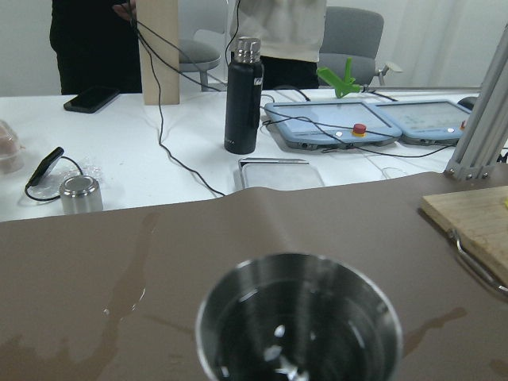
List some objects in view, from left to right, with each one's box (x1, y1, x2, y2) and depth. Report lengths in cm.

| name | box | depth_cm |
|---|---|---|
| clear plastic tray | [0, 120, 23, 175] | 66.5 |
| small metal cup | [60, 175, 103, 214] | 55.3 |
| black smartphone | [64, 87, 119, 114] | 95.0 |
| wooden block | [137, 0, 179, 105] | 87.5 |
| black water bottle | [224, 37, 264, 154] | 70.3 |
| green plastic part | [317, 57, 361, 98] | 114.2 |
| gray office chair | [318, 6, 398, 85] | 212.6 |
| wooden cutting board | [421, 187, 508, 285] | 46.1 |

